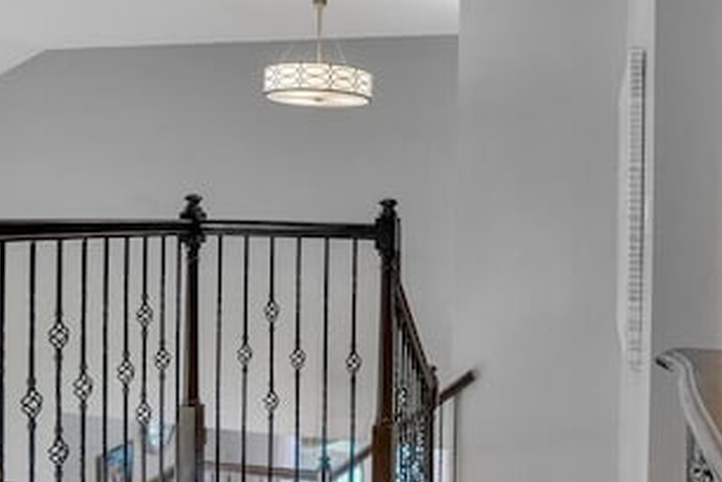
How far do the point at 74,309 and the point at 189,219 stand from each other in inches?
188

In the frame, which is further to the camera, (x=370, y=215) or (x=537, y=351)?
(x=370, y=215)

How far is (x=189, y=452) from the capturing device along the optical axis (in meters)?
2.82

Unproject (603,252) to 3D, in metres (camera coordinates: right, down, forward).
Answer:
(1.42, 0.07, 4.47)

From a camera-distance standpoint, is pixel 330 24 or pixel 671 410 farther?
pixel 330 24

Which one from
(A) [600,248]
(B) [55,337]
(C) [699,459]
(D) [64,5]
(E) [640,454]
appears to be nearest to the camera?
(C) [699,459]

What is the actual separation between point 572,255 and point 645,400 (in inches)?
83.6

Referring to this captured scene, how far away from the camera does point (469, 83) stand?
4.74 m

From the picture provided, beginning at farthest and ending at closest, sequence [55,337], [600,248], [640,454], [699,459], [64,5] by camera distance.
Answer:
[64,5], [600,248], [640,454], [55,337], [699,459]

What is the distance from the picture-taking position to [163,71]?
668 centimetres

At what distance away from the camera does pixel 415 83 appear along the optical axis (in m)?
6.01

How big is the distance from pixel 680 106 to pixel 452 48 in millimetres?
3729

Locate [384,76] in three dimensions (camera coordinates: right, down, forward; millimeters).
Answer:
(196, -1298, 6084)

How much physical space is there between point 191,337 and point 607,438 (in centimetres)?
266

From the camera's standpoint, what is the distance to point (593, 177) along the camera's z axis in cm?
450

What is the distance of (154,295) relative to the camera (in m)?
6.83

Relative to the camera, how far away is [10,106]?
23.5ft

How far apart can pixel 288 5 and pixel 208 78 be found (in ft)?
5.03

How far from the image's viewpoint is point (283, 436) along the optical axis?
693cm

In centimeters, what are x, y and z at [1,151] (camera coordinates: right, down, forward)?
(-319, -82, 724)

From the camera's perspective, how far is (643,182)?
2.73 metres

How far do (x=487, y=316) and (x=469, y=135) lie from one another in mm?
1107

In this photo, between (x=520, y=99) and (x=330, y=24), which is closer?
(x=520, y=99)
